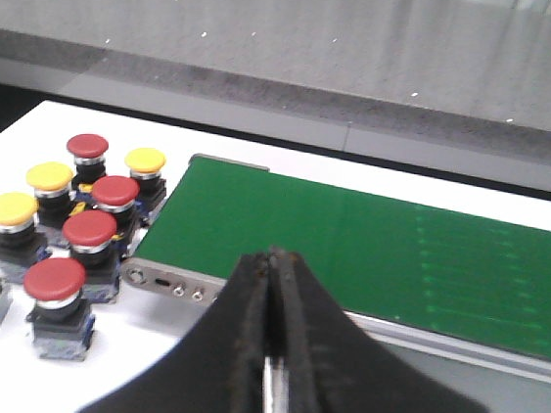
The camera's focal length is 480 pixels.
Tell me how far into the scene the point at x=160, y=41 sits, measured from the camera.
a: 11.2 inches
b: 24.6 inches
b
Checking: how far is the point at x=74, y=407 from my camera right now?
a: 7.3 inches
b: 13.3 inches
b
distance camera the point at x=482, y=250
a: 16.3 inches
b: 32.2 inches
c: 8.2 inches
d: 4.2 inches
a
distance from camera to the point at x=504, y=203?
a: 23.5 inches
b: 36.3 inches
a
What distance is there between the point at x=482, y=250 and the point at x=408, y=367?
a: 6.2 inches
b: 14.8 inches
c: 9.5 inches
b
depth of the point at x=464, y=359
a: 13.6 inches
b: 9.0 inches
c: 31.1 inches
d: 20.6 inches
a
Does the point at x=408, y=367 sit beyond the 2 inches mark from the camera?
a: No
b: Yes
b
